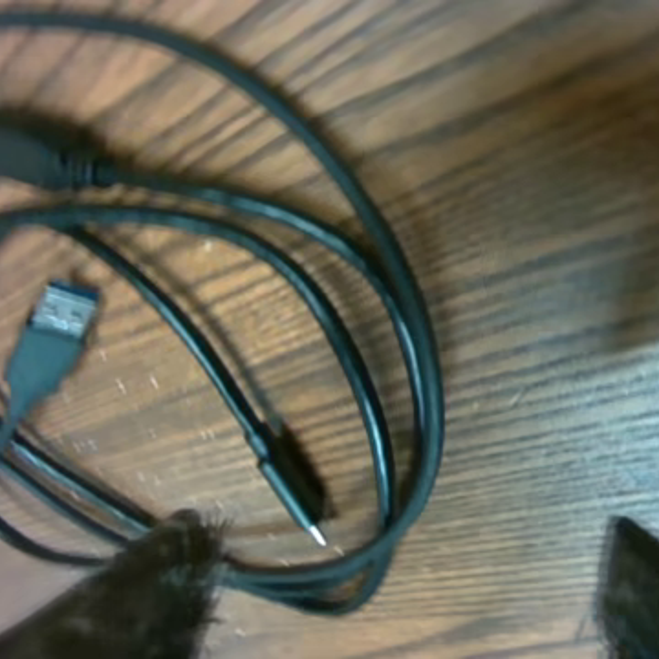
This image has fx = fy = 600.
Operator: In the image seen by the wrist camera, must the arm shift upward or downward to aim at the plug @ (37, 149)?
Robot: up
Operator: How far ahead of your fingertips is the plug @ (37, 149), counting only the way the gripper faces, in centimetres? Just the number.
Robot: 5.4
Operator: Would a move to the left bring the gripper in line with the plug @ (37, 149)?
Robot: Yes.
